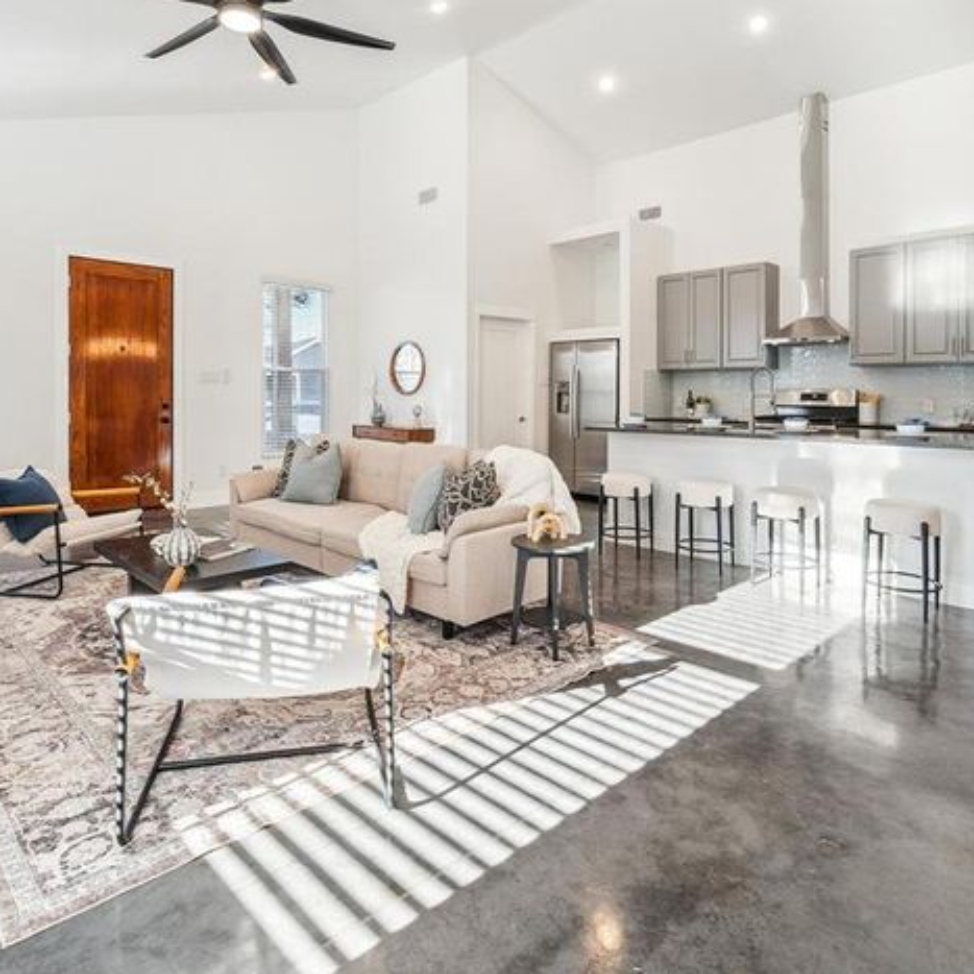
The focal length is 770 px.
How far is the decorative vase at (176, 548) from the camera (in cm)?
367.4
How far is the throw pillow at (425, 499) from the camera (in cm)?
417.2
